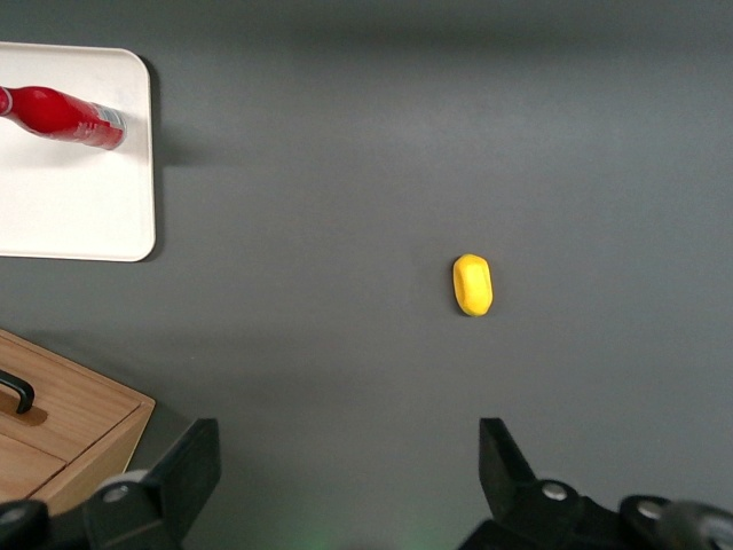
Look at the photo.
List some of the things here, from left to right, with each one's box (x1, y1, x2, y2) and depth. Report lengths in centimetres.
red bottle: [0, 86, 126, 149]; 45.0 cm
white tray: [0, 42, 155, 261]; 57.9 cm
wooden box: [0, 330, 155, 514]; 51.3 cm
yellow block: [454, 254, 494, 316]; 55.5 cm

